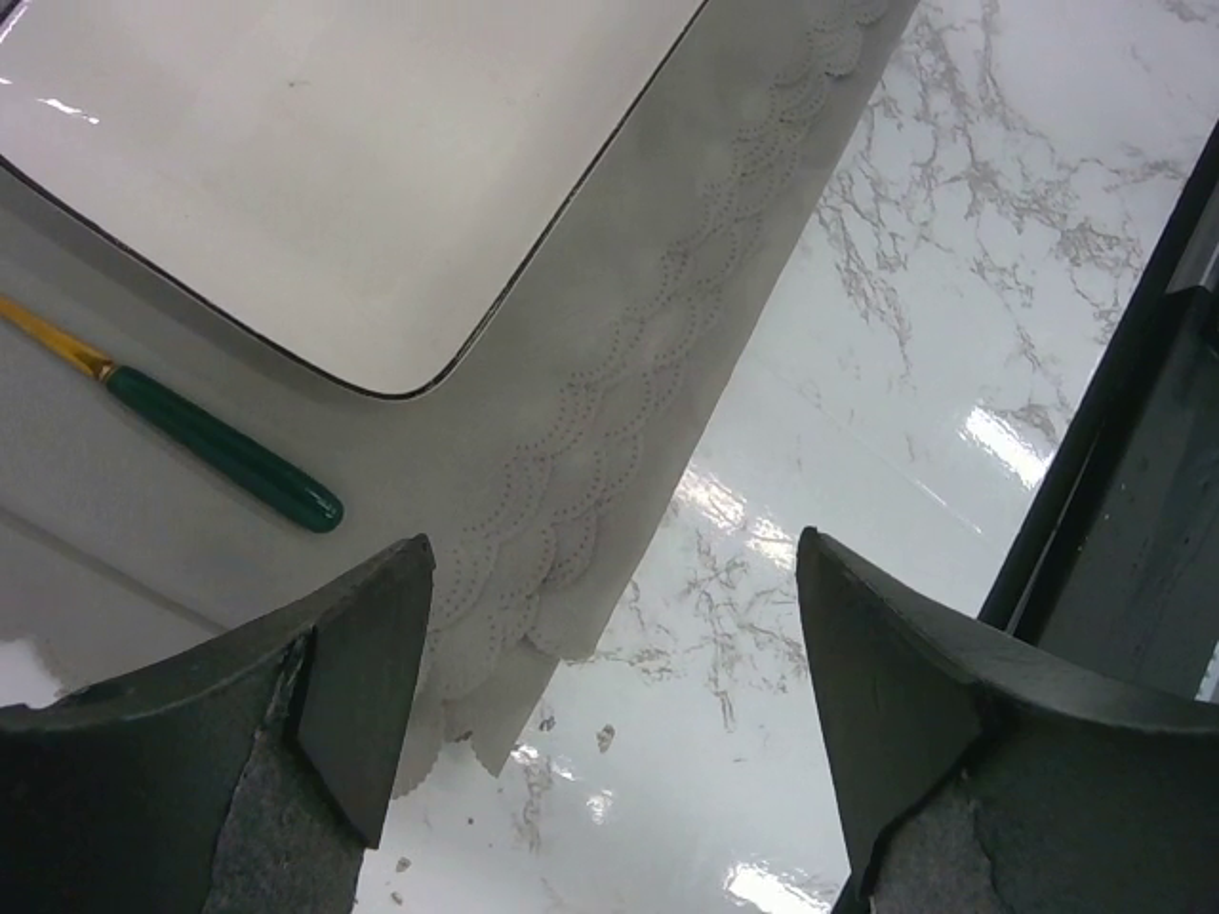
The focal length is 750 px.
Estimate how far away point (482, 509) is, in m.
0.273
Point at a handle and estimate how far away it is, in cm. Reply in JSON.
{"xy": [231, 452], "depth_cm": 24.0}
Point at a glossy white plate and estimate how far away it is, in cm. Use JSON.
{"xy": [349, 170], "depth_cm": 25.3}
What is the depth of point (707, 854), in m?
0.311
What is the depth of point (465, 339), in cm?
24.6
